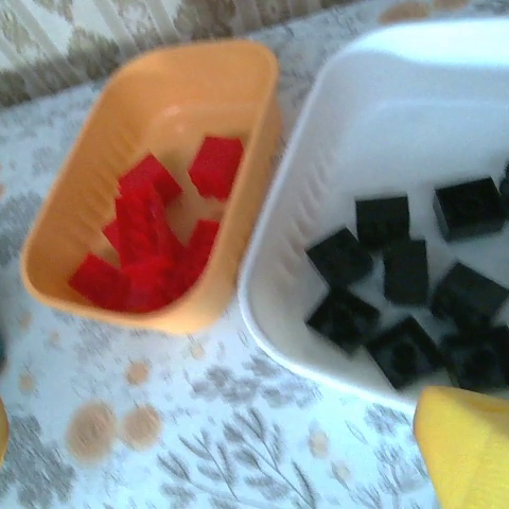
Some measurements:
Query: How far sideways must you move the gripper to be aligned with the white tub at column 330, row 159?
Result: right: 9.6 centimeters
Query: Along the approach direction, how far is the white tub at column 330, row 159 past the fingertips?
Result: about 24.5 centimeters
